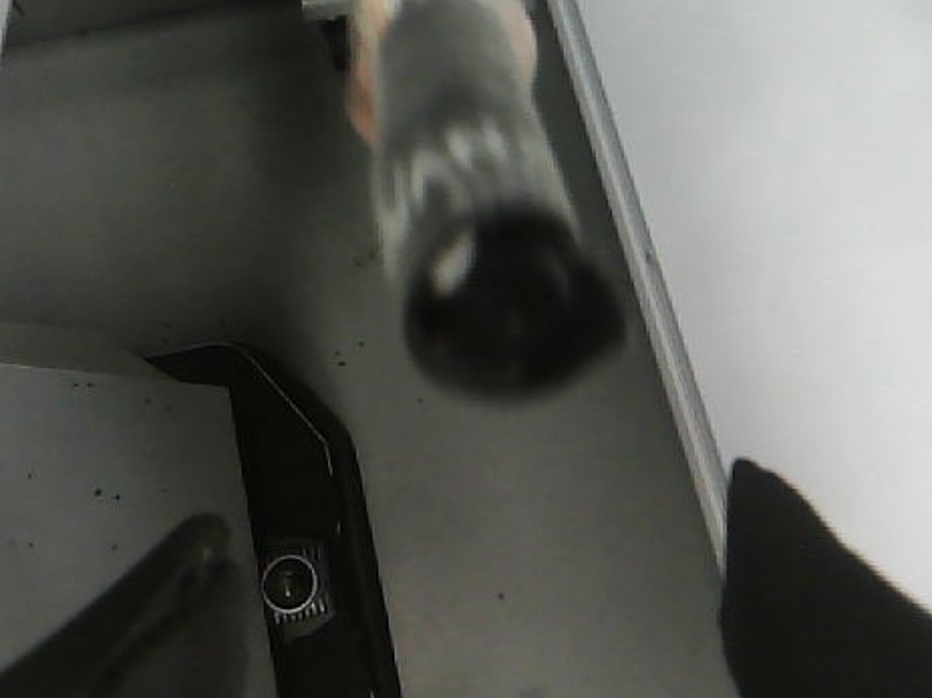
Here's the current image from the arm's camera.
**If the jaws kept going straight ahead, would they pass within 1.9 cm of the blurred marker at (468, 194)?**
nope

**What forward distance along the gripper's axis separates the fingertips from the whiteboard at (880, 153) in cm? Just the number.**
26.1

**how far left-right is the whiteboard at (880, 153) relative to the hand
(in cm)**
right 14.3

